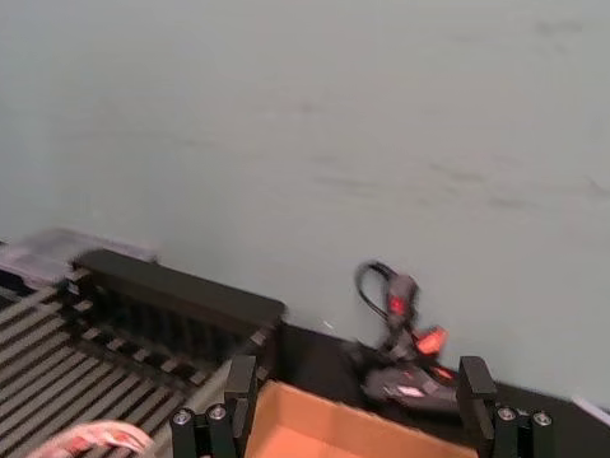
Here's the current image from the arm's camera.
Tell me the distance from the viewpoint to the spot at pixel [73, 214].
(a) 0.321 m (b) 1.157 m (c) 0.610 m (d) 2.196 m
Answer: c
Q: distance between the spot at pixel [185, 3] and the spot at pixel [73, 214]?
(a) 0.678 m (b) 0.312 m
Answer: b
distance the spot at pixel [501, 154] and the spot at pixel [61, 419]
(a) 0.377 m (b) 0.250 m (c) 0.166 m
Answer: a
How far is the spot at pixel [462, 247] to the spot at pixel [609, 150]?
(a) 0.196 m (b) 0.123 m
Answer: b
